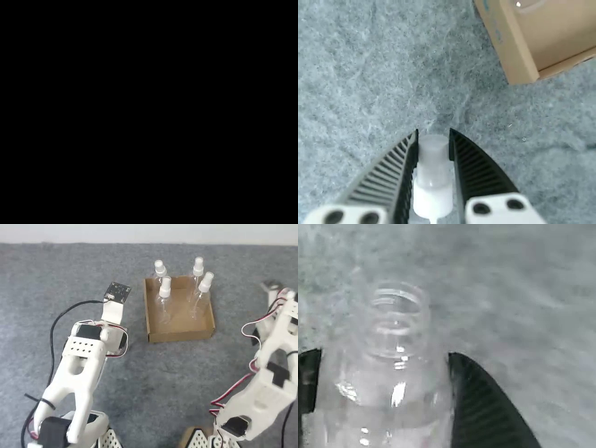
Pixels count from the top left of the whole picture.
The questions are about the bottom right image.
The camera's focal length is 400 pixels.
<question>which one closer to camera, the surface at column 388, row 311 or the surface at column 298, row 412?</question>
<answer>the surface at column 298, row 412</answer>
<question>Please tell me the depth of the surface at column 572, row 315 as seen from the camera. In cm, please. Round it.</question>
<answer>17 centimeters</answer>
<question>distance from the surface at column 465, row 227 to the surface at column 298, row 412? In cm, please. Round it.</question>
<answer>9 centimeters</answer>
<question>Which of these is closer to the viewer: the surface at column 528, row 356 or the surface at column 465, row 227?</question>
<answer>the surface at column 465, row 227</answer>
<question>10 centimeters: is the surface at column 531, row 373 farther than that from the camera? Write 1 for yes and 0 for no.</question>
<answer>1</answer>
<question>please estimate depth for the surface at column 566, row 260
In cm, please. Round it.</question>
<answer>16 centimeters</answer>
